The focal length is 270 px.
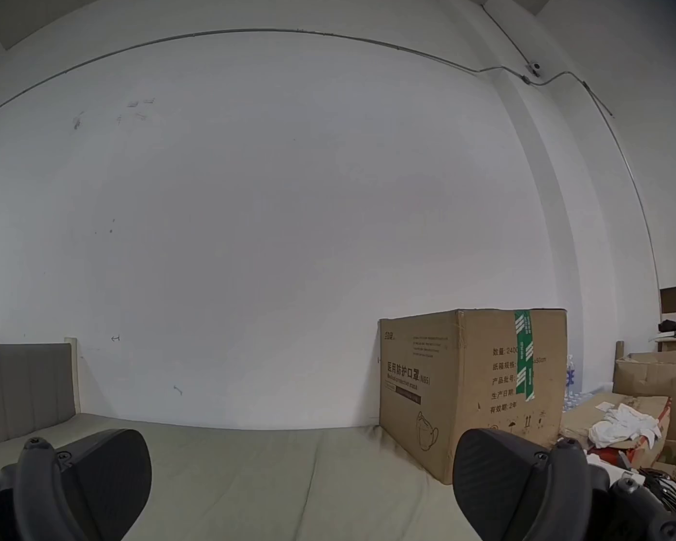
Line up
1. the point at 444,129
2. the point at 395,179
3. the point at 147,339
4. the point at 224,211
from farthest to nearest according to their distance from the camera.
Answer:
the point at 444,129 > the point at 395,179 > the point at 224,211 > the point at 147,339

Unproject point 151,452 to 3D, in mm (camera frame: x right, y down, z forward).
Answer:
(-613, 602, 627)

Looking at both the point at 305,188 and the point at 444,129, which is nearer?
the point at 305,188

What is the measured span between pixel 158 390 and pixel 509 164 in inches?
101.86

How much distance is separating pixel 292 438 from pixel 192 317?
2.225 feet

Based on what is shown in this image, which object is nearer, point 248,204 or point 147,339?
point 147,339

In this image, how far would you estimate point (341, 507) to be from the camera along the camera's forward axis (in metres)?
0.487

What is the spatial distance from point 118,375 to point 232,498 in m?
0.893

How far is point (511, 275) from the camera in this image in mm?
1498

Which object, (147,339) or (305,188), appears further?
(305,188)

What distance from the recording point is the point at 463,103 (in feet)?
5.821

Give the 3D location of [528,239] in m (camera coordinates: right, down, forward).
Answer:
(1.303, -0.244, 1.604)

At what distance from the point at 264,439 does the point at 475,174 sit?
6.152 feet

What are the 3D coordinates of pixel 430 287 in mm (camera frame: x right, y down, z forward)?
(467, 79, 1348)

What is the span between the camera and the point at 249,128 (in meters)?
1.341

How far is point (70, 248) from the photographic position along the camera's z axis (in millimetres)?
982

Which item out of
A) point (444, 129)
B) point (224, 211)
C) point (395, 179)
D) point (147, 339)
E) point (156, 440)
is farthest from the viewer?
point (444, 129)

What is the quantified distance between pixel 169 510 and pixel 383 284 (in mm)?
1194

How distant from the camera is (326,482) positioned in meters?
0.612

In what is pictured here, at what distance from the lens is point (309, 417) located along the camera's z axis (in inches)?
42.90

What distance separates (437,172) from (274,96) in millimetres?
1059

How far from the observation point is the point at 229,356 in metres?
1.077

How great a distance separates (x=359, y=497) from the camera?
534 mm
